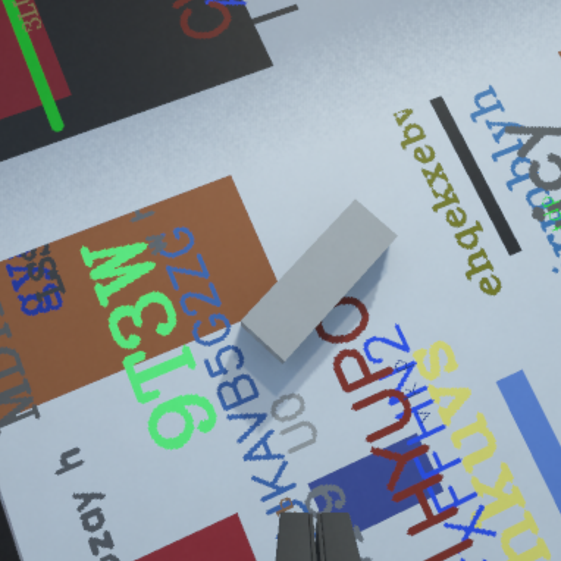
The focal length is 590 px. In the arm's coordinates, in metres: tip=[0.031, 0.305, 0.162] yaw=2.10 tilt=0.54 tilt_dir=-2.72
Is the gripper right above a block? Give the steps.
Block: at (317, 281)
Where the gripper would land: (281, 486)
Gap right in the picture ≈ 0.015 m
Gap up in the picture ≈ 0.093 m
Picture right, in the arm's axes = (cos(yaw), sin(yaw)) = (cos(2.10), sin(2.10)) = (-0.505, 0.863)
Picture up, in the arm's axes = (-sin(yaw), cos(yaw)) = (-0.863, -0.505)
Move = gap right × picture right + gap up × picture up = 0.015 × (-0.505, 0.863) + 0.093 × (-0.863, -0.505) = (-0.088, -0.034) m
New position = tip + move = (0.031, 0.305) + (-0.088, -0.034) = (-0.057, 0.271) m
Distance to move = √((-0.088)² + (-0.034)²) = 0.094 m
Lined up (within 0.02 m)? 0.094 ≥ 0.02, so no
